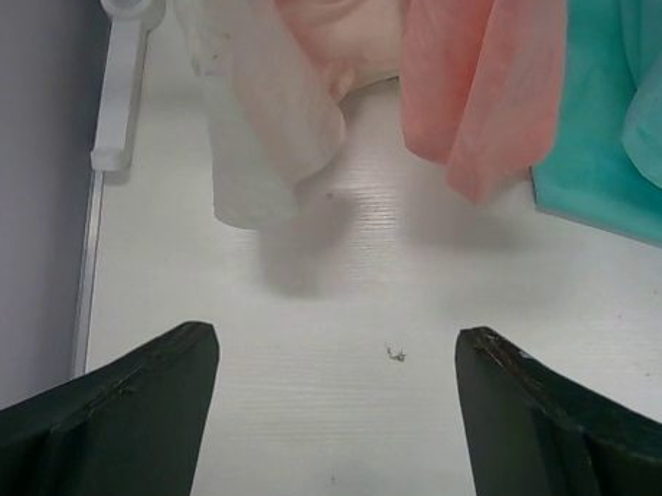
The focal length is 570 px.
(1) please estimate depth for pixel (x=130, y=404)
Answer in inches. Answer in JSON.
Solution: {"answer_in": 4}
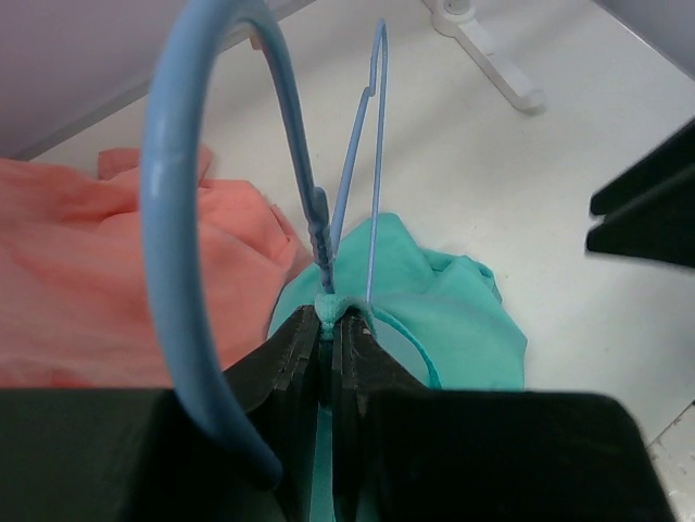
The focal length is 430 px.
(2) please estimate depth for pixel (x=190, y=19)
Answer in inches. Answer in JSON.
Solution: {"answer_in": 2}
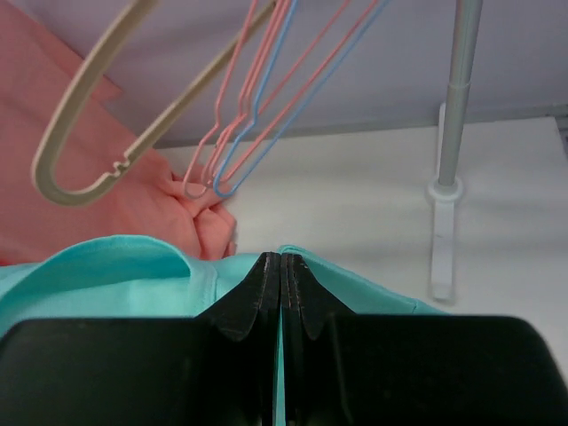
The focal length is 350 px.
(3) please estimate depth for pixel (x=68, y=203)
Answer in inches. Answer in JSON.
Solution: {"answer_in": 13}
